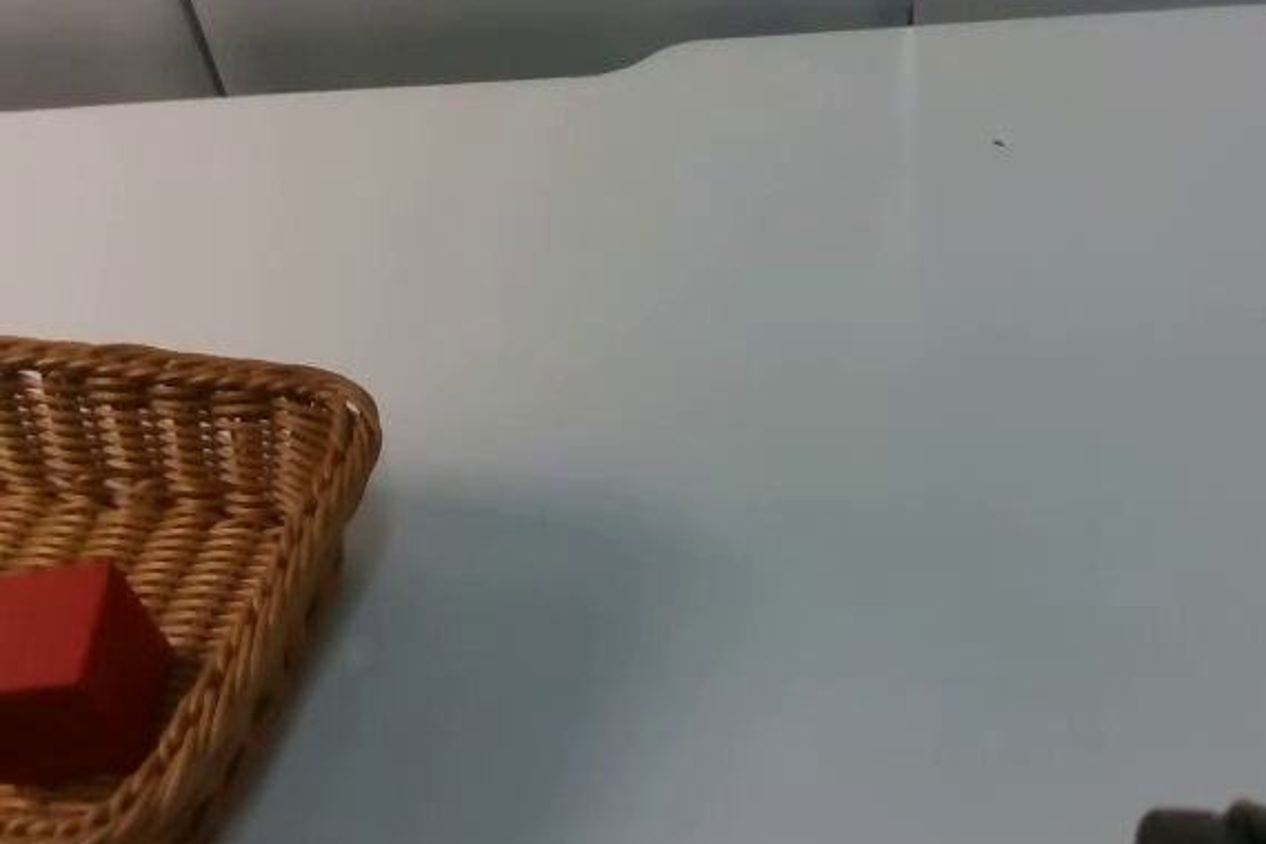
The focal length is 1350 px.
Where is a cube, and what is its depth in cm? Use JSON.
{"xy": [67, 667], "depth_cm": 40.8}
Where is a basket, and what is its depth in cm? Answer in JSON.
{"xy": [336, 443], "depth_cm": 45.8}
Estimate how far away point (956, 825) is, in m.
0.427
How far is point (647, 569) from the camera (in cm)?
50.4
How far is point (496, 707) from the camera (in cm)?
46.9
